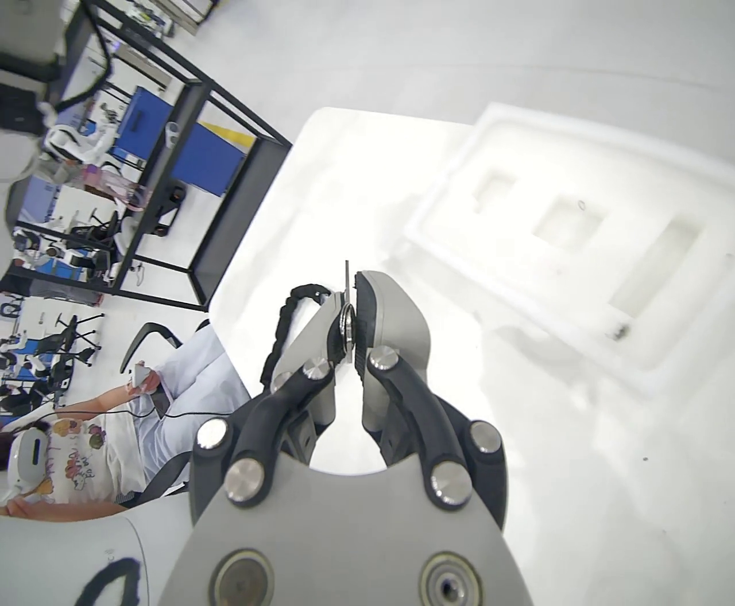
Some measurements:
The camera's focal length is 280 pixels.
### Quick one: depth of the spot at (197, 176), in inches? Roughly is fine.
Close to 81 inches.

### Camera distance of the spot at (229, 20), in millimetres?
4026 millimetres, roughly.

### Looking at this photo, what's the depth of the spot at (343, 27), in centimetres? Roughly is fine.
I'd say 190 centimetres.

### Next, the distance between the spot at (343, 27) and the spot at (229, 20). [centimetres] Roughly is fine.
Just about 376 centimetres.

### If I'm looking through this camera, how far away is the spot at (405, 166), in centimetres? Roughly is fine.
That's 44 centimetres.

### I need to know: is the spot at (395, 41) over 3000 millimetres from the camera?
Nope.

